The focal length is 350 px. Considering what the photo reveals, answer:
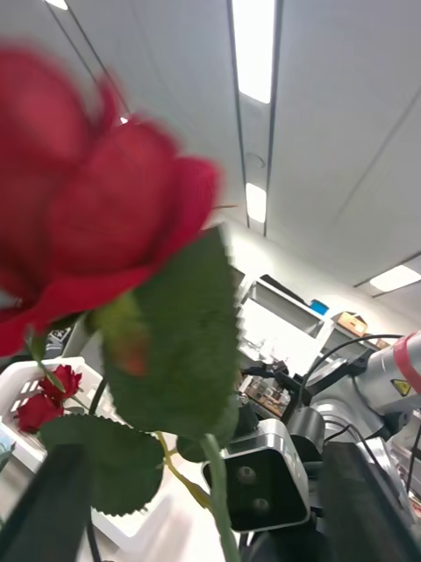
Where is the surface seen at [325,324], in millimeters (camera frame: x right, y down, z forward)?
(1631, 602, 4782)

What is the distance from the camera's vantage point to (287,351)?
2.955m

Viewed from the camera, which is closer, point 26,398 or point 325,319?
point 26,398

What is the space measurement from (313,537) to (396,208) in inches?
134.07

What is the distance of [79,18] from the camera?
122.83 inches

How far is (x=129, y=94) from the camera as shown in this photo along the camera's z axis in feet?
12.627

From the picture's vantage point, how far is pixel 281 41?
220.1 centimetres

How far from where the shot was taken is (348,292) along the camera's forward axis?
5201 mm

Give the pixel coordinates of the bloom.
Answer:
[79, 220]

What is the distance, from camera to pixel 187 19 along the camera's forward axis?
247.8 centimetres

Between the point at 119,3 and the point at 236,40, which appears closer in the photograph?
the point at 236,40

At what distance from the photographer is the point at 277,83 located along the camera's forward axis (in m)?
2.541

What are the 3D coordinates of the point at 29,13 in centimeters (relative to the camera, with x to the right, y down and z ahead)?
(-177.6, -265.6, 337.7)

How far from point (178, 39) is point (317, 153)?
4.807 feet

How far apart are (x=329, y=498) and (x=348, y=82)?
2639 millimetres

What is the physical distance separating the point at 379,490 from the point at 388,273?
15.485ft

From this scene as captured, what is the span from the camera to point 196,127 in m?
3.736

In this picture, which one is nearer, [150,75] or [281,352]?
[281,352]
